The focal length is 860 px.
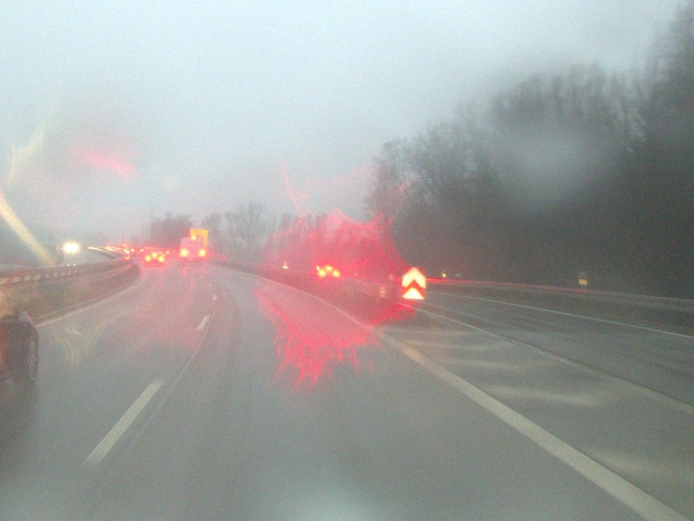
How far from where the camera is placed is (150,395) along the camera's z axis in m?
9.46

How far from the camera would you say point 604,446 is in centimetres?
675

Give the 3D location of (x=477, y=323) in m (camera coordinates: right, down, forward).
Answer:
(3.19, 1.47, 21.09)

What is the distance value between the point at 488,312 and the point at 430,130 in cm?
444

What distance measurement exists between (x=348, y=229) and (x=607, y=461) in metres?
15.0

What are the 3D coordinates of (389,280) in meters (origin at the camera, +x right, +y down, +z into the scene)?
(1.05, 0.48, 21.25)

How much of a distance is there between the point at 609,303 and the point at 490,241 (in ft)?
32.6

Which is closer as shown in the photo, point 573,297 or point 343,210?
point 343,210

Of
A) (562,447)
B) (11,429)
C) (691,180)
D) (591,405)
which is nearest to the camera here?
(562,447)

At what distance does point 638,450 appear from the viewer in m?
6.82

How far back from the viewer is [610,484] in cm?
593

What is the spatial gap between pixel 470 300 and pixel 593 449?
14.2 metres

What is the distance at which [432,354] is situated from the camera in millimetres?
21108

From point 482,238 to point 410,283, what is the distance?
204 cm

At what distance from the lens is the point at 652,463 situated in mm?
6500

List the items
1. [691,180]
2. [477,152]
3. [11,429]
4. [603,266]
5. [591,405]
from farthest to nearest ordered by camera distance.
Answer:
[691,180]
[603,266]
[477,152]
[591,405]
[11,429]

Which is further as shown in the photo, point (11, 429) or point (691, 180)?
point (691, 180)

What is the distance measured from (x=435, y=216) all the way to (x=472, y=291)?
6.43ft

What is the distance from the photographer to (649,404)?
9.07m

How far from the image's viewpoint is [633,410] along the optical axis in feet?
30.2

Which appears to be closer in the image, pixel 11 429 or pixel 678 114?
pixel 11 429

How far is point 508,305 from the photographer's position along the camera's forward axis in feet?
68.5

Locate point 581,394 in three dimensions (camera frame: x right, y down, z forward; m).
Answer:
(2.59, 1.41, 9.62)
